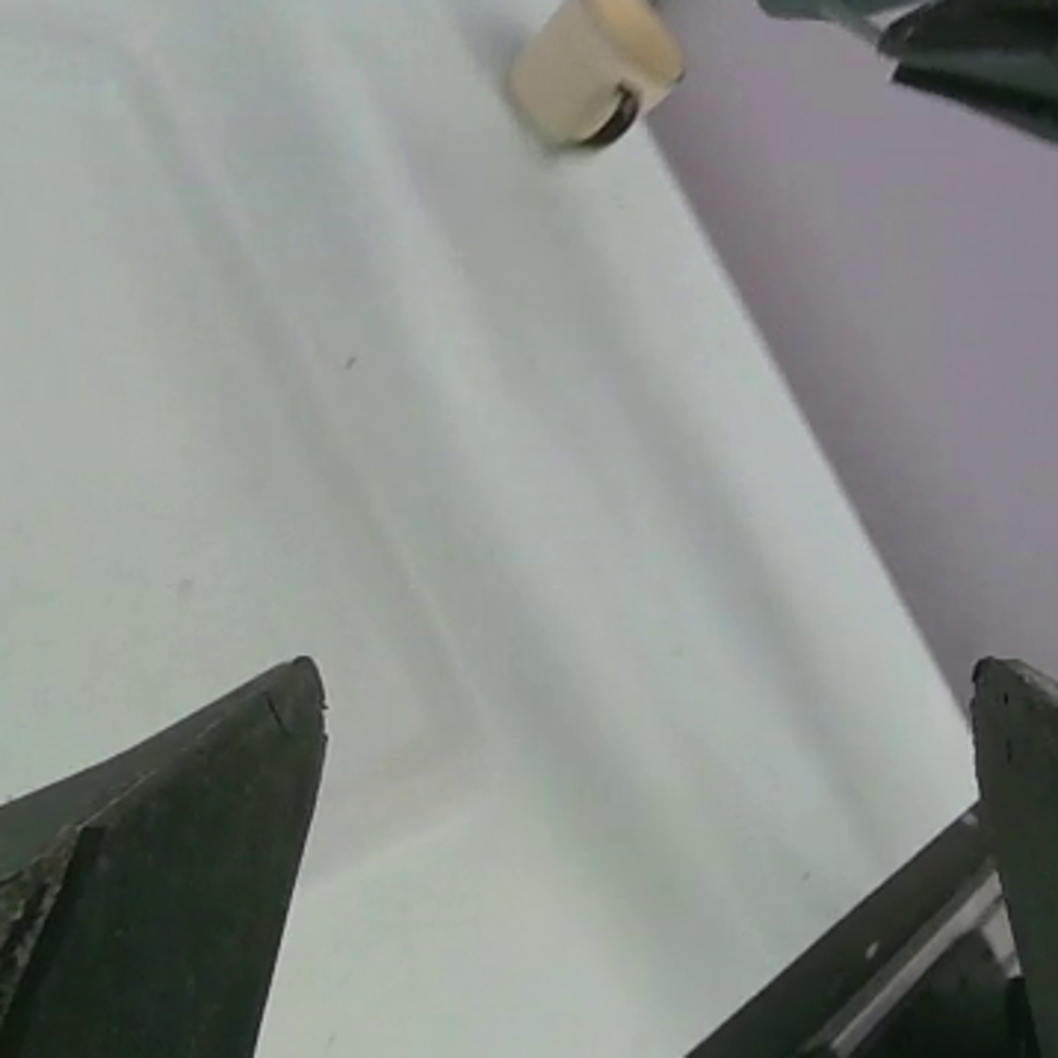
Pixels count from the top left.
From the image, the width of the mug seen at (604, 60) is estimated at 11.4 cm.
